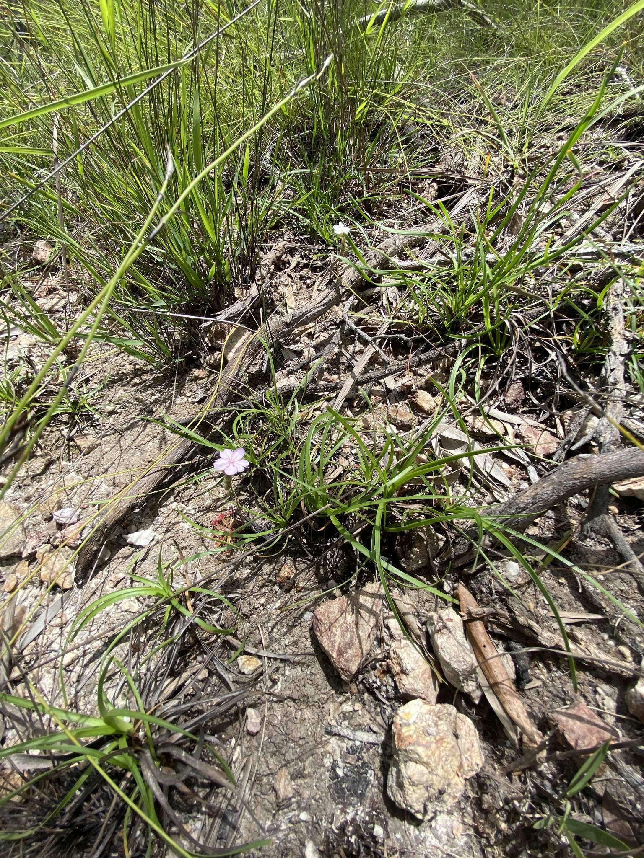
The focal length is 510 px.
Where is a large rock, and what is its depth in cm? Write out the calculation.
Location: (431, 757)
Endpoints: (420, 818), (441, 704)
Apparent size = sqrt((441 - 420)^2 + (818 - 704)^2) = 116 px
Real size: about 7.7 cm
Depth = focal length * real size / apparent size = 510 * 7.7 / 116 = 33.9 cm
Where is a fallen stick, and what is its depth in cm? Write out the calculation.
Location: (230, 392)
Endpoints: (76, 580), (428, 225)
Apparent size = sqrt((428 - 76)^2 + (580 - 225)^2) = 500 px
Real size: about 49.7 cm
Depth = focal length * real size / apparent size = 510 * 49.7 / 500 = 50.7 cm
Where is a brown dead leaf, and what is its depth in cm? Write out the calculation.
Location: (496, 670)
Endpoints: (458, 584), (534, 745)
Apparent size = sqrt((534 - 458)^2 + (745 - 584)^2) = 178 px
Real size: about 12.6 cm
Depth = focal length * real size / apparent size = 510 * 12.6 / 178 = 36.1 cm
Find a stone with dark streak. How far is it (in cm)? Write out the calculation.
Location: (349, 628)
Endpoints: (334, 667), (367, 584)
Apparent size = sqrt((367 - 334)^2 + (667 - 584)^2) = 89 px
Real size: about 6.9 cm
Depth = focal length * real size / apparent size = 510 * 6.9 / 89 = 39.5 cm
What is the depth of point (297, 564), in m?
0.43
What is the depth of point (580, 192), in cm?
54.1
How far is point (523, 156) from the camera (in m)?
0.58
